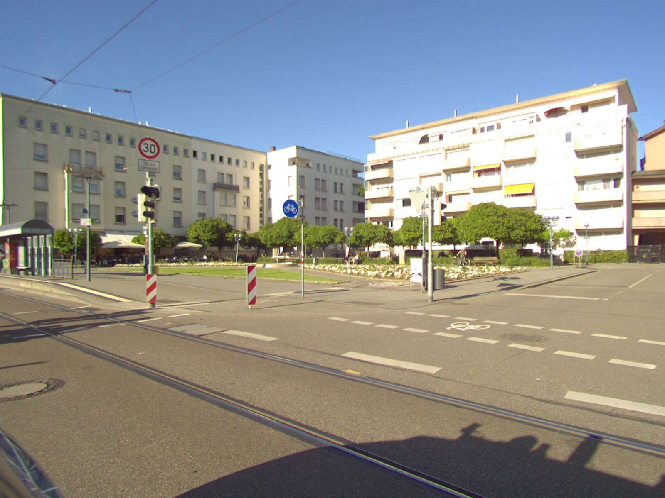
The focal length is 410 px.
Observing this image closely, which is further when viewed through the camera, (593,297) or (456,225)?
(456,225)

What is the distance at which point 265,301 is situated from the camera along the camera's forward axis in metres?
13.4

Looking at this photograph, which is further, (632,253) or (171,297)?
(632,253)

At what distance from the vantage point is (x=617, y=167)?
134 feet

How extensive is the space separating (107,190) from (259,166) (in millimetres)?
25246

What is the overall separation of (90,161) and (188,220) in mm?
14413

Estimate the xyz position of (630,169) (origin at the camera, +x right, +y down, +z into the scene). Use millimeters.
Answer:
(32225, -8309, 43910)

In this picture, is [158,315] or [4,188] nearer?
[158,315]

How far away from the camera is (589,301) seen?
499 inches

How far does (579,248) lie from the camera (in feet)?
145

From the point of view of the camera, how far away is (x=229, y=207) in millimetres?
66728

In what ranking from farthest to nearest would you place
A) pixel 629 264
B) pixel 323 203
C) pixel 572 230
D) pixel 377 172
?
pixel 323 203 → pixel 377 172 → pixel 572 230 → pixel 629 264

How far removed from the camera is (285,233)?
169 feet

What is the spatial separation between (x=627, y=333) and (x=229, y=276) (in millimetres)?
23210

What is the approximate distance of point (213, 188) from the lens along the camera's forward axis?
215ft

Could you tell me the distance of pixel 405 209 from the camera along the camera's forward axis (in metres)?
59.0

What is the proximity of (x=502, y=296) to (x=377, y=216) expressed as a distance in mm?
46015

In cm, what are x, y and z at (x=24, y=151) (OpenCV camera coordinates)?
(-3454, -1065, 4758)

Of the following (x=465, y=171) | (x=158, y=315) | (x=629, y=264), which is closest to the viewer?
(x=158, y=315)

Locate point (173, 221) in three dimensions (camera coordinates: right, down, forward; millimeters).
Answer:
(-23085, -3843, 60930)

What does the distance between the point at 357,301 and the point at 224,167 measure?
191 feet

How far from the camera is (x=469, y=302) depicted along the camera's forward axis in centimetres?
1296

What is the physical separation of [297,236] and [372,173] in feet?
59.4
